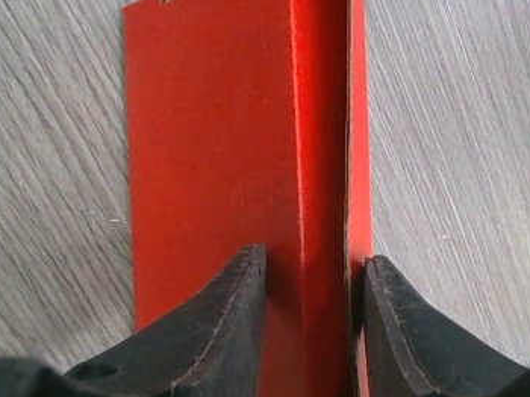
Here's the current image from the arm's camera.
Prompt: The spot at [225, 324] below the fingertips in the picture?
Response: yes

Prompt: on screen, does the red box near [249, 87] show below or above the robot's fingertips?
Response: above

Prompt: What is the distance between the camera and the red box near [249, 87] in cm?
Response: 14.9

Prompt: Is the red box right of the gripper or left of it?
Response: left

